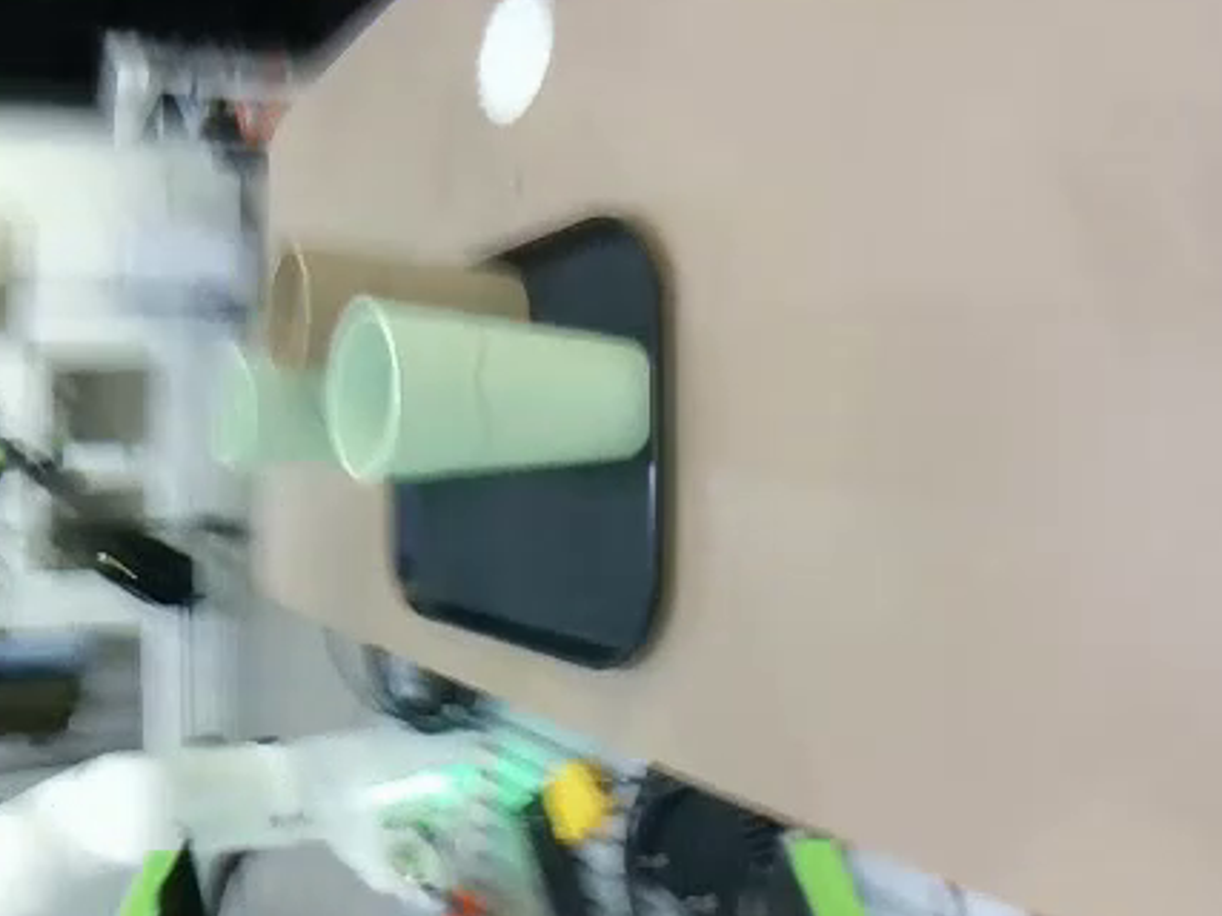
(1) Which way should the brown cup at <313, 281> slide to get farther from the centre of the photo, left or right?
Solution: left
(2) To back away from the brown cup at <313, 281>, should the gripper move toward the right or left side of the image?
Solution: right
